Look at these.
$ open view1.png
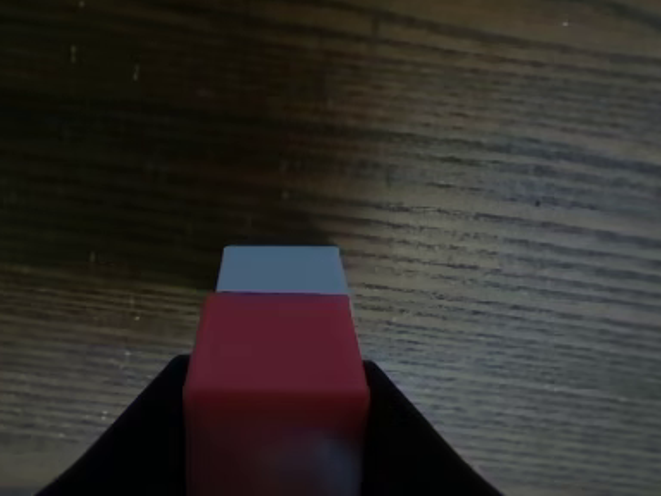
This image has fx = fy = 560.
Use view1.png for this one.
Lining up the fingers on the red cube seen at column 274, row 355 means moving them 0.1 cm right and 1.3 cm up.
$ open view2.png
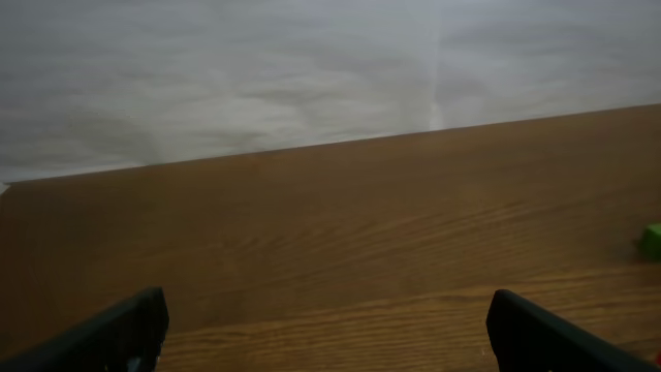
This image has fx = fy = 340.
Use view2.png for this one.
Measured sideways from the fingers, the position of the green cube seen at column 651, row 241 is 32.0 cm right.
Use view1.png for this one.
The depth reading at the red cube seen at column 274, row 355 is 8.7 cm.
